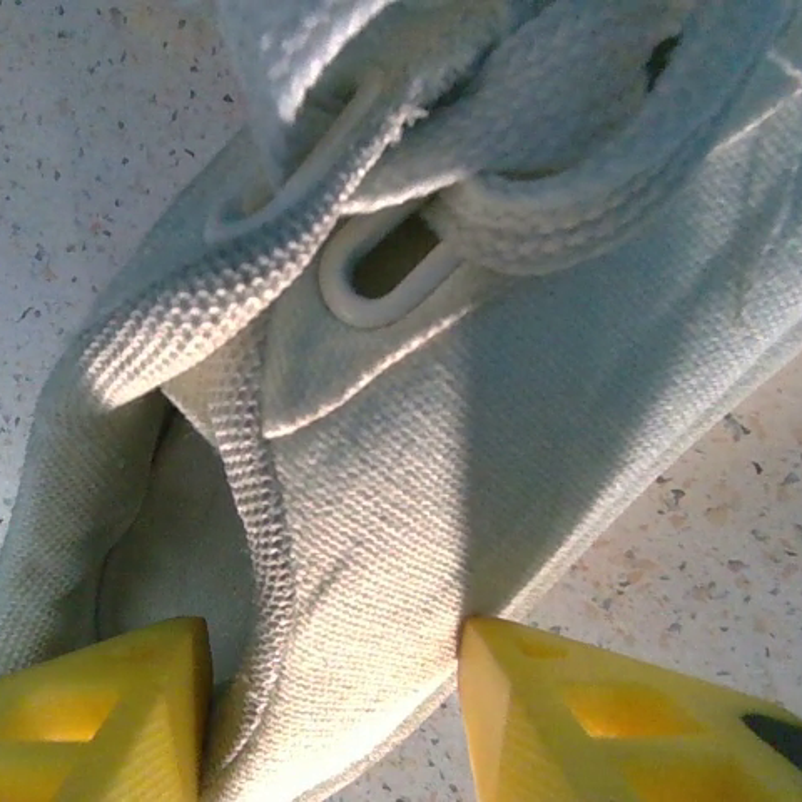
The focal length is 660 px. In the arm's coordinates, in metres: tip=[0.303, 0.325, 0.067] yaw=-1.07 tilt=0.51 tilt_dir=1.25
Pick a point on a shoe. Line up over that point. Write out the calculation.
Shoe: pixel (507, 243)
Spot straight below the gripper: (334, 650)
Offset right in the picture ≈ 0.022 m
Offset up in the picture ≈ 0.055 m
Picture right, in the arm's axes = (cos(yaw), sin(yaw)) = (cos(-1.07), sin(-1.07)) = (0.480, -0.877)
Picture up, in the arm's axes = (-sin(yaw), cos(yaw)) = (0.877, 0.480)
Move = offset right * picture right + offset up * picture up = 0.022 * (0.480, -0.877) + 0.055 * (0.877, 0.480) = (0.059, 0.007) m
Goal = tip + move = (0.303, 0.325) + (0.059, 0.007) = (0.362, 0.332) m
Distance to move = sqrt(0.059^2 + 0.007^2) = 0.059 m
Already lined up (within 0.02 m)? 0.059 >= 0.02, so no
